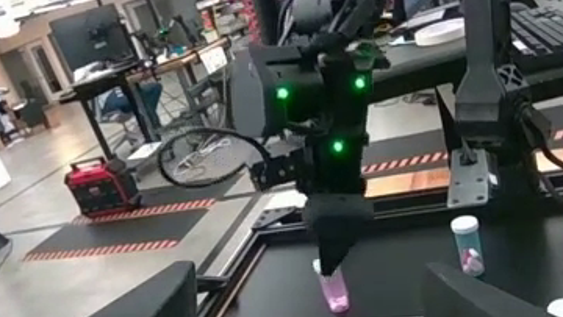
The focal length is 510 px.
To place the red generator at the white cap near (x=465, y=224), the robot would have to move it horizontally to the right in the image.
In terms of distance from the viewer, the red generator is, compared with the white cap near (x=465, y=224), farther.
